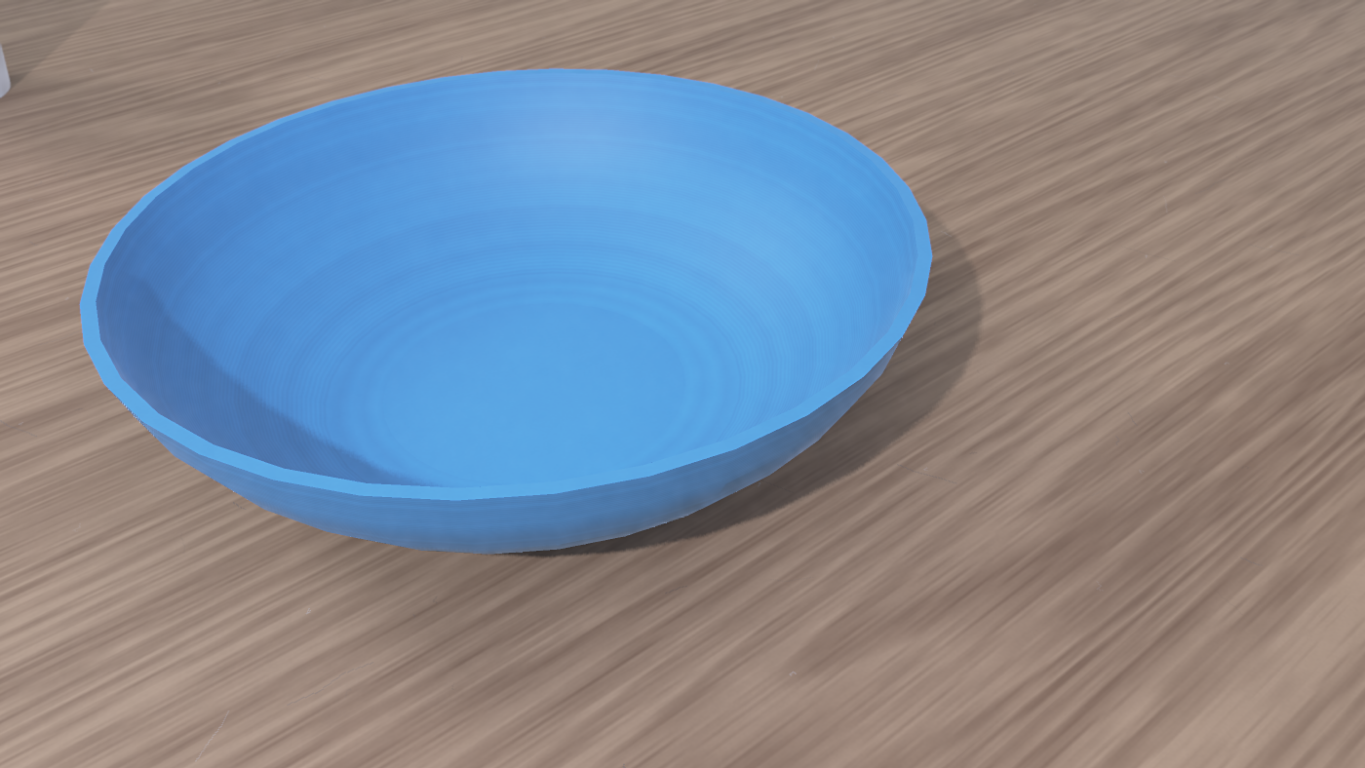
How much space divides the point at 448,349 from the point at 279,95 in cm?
19.7

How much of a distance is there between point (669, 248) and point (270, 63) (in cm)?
23.3

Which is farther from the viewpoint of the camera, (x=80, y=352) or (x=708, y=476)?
(x=80, y=352)

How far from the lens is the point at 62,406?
28.9cm

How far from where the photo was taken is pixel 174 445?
206 mm

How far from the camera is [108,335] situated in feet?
0.763

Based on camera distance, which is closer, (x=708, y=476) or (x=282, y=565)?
(x=708, y=476)

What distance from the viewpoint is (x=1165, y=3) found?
51.2 cm

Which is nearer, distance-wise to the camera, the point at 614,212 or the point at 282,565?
the point at 282,565

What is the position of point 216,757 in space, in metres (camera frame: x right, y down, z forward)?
(-0.082, 0.066, 0.207)

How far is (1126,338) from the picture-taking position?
307 mm

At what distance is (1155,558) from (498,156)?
203 mm

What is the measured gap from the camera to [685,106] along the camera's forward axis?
0.325 metres

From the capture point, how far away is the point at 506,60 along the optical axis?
18.38 inches

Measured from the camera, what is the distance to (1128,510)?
25.5 centimetres

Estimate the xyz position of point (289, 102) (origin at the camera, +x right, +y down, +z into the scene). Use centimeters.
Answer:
(-14.6, -10.4, 43.6)

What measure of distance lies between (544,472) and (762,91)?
0.229 meters

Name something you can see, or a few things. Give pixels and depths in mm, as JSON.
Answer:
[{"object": "bowl", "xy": [508, 304], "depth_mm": 316}]
